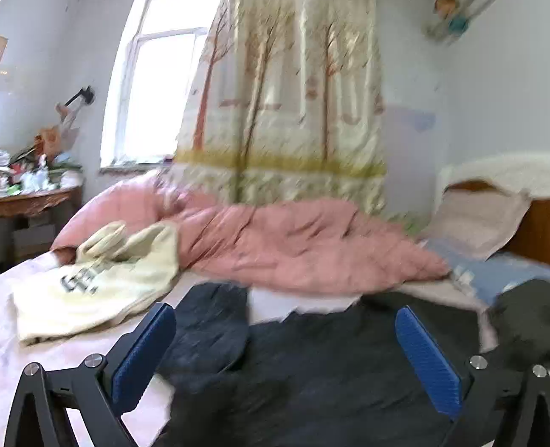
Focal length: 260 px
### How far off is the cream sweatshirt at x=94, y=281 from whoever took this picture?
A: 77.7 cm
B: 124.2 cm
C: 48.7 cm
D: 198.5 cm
C

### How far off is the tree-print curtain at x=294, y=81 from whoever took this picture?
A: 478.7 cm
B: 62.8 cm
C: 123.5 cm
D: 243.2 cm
C

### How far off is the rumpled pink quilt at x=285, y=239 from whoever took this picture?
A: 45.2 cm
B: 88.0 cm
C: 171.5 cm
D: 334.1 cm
B

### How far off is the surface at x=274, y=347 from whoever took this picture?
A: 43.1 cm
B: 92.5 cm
A

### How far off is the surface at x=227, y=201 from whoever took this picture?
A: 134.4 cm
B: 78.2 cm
A

